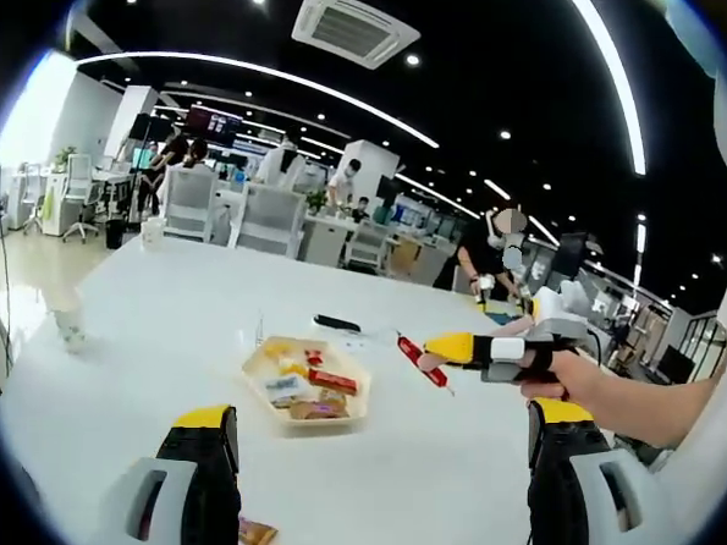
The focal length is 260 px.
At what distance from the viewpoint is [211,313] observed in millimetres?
481

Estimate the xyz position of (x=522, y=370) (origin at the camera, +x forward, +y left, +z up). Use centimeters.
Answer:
(20.8, -15.7, -9.6)

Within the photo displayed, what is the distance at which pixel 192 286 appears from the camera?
54.7cm

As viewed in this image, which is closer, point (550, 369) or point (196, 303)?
point (550, 369)

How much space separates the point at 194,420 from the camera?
0.067m

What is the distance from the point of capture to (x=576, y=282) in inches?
8.72

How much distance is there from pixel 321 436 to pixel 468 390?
0.370 meters

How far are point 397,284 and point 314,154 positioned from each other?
546.6cm

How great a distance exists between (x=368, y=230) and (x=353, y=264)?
17.97 inches

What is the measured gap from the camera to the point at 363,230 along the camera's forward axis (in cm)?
310.8

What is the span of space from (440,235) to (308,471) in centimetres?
540.2

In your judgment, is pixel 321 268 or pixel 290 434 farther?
pixel 321 268

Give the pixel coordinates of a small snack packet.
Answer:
(257, 539)

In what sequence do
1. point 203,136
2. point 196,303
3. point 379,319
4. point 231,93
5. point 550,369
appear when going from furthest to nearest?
1. point 231,93
2. point 203,136
3. point 379,319
4. point 196,303
5. point 550,369

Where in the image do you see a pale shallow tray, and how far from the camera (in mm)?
(350,402), 376 mm

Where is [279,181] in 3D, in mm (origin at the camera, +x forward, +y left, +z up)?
(2039, 723, 778)

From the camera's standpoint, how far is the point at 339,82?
3.031 meters

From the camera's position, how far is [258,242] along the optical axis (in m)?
1.765

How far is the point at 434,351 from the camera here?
237 mm
